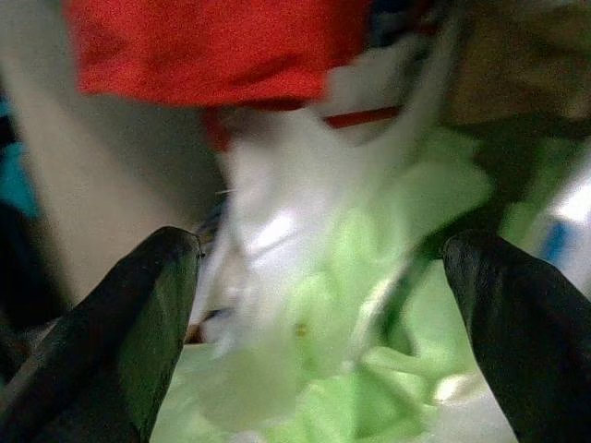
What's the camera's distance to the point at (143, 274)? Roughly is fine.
7 cm
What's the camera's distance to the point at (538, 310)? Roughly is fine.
6 cm
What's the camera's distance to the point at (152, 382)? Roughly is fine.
7 cm
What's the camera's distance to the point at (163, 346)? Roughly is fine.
8 cm
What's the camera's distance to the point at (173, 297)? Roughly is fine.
8 cm
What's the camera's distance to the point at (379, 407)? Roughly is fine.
28 cm
